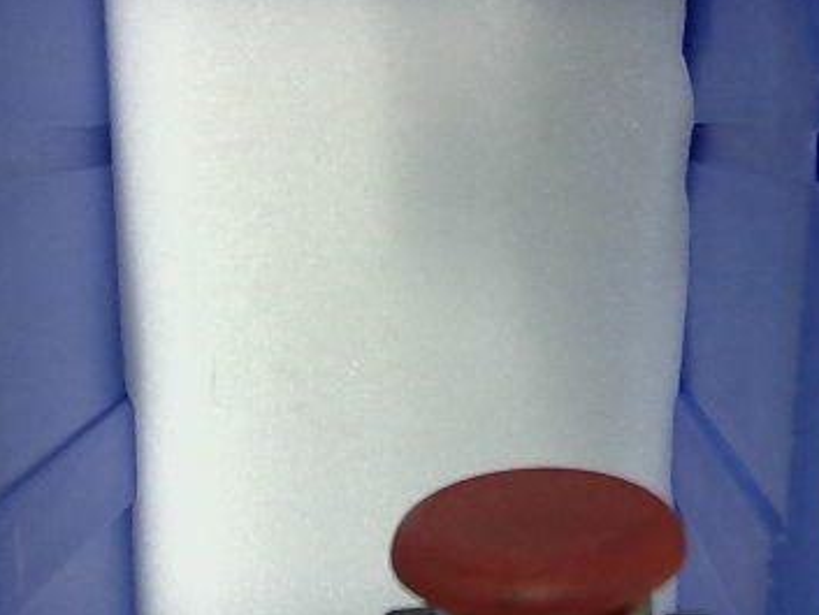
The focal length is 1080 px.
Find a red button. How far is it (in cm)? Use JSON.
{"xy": [534, 553], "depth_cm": 13.8}
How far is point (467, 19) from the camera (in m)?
0.311
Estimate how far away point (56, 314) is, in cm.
28.5
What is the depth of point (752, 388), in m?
0.256
